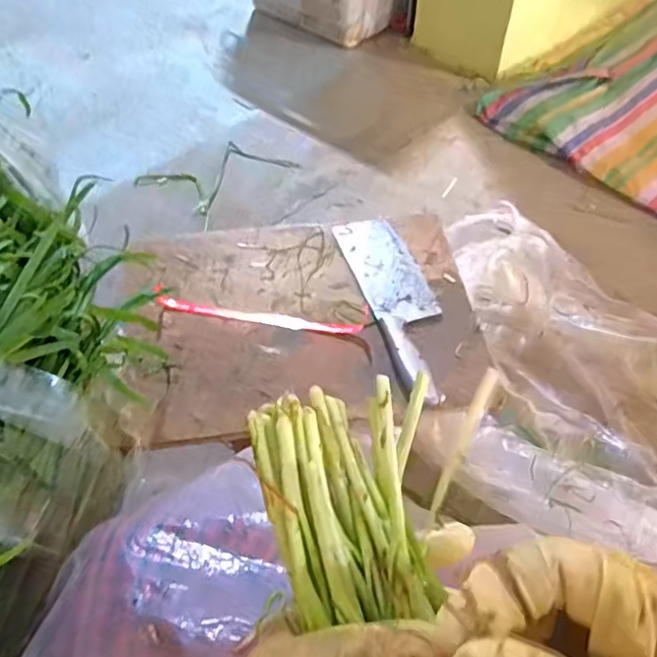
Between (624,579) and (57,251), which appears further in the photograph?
(57,251)

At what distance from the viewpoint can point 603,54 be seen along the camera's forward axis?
5.048 ft

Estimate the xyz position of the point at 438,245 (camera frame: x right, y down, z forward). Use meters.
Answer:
(0.148, -0.111, 0.770)

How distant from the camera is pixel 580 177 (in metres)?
1.244

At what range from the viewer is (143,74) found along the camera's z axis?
155.6 centimetres

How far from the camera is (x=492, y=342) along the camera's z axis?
1.009 meters

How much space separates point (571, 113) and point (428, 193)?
43.3cm

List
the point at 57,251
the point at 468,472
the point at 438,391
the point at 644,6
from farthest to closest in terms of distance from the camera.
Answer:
the point at 644,6, the point at 468,472, the point at 438,391, the point at 57,251

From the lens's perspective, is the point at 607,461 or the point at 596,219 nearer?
the point at 607,461

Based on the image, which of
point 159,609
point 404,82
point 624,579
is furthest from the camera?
point 404,82

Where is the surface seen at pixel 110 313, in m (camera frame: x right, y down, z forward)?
(-0.189, -0.013, 0.500)

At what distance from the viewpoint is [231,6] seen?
68.23 inches

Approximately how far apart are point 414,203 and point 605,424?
56.6 cm

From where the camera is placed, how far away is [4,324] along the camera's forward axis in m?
0.390

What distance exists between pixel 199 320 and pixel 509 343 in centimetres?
56.2

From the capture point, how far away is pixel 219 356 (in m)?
0.669

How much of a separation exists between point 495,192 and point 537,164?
146 mm

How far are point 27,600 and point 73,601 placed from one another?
7.1cm

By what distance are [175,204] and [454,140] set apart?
648 mm

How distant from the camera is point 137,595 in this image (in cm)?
34.4

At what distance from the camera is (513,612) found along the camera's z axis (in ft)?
0.562

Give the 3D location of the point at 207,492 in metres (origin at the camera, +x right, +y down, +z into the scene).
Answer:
(-0.088, 0.120, 0.420)
